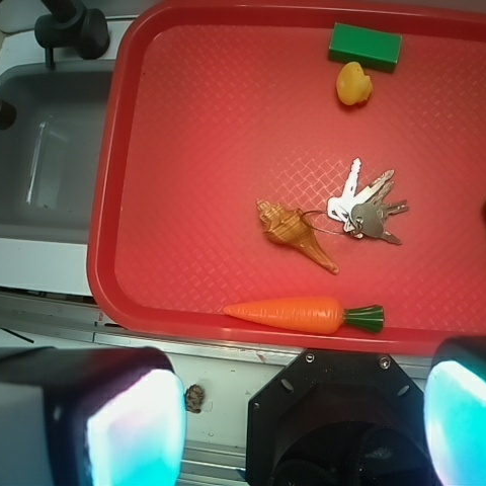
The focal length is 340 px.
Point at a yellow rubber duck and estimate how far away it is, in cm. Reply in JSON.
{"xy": [353, 84], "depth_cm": 27.8}
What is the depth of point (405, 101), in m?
0.292
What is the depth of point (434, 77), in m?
0.293
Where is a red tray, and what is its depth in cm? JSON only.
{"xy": [189, 122], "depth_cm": 29.9}
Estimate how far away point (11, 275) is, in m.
0.310
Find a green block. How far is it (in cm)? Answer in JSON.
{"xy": [366, 47], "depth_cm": 28.5}
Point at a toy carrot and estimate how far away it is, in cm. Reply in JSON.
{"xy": [301, 314], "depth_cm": 26.6}
